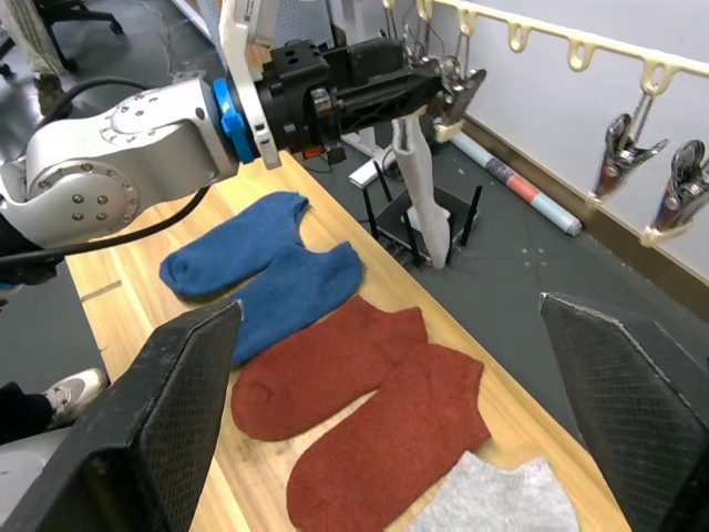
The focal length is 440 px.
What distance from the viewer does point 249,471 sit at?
0.34 m

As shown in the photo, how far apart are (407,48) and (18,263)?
0.26m

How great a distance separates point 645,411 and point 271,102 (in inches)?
8.77

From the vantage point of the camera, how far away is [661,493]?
65mm

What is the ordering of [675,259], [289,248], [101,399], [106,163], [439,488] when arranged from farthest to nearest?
[675,259]
[289,248]
[439,488]
[106,163]
[101,399]

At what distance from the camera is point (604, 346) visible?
79mm

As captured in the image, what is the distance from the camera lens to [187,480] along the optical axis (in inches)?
2.85

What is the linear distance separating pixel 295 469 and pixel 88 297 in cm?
29.2

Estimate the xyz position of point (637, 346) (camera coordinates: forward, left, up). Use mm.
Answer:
(70, -46, -14)

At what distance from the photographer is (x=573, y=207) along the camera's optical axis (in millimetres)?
1186

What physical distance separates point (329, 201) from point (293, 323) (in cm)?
15.7

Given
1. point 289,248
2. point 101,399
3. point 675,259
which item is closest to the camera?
point 101,399

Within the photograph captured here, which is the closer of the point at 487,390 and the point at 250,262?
the point at 487,390

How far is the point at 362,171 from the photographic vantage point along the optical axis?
1.38 m

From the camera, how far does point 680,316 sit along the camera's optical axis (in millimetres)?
1034

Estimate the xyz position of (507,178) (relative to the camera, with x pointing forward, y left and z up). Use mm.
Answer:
(1294, -457, 248)

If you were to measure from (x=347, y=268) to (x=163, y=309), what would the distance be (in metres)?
0.19

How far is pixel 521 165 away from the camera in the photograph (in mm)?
1276

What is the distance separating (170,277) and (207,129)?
24.4 centimetres

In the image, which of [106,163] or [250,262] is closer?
[106,163]

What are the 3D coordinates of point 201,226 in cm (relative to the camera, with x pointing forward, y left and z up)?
(49.4, 17.6, 4.0)

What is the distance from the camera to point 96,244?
10.18 inches

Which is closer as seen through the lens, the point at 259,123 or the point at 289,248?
the point at 259,123
